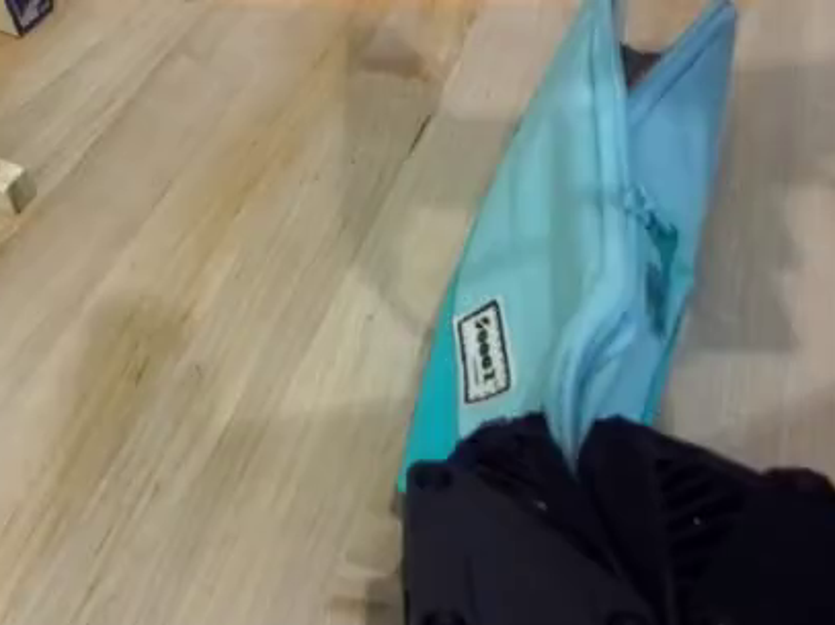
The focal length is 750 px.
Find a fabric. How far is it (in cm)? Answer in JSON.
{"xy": [565, 304], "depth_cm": 20.5}
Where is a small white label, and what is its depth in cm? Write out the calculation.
Pixel: (483, 337)
Edge pixels: (478, 307), (489, 399)
Size in pixels = √((489 - 478)² + (399 - 307)²) = 93 px
Physical size ≈ 2.9 cm
Depth = focal length × physical size / size in pixels = 750 × 2.9 / 93 = 23.4 cm
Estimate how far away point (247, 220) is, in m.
0.325
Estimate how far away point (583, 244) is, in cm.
20.6
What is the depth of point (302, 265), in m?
0.314
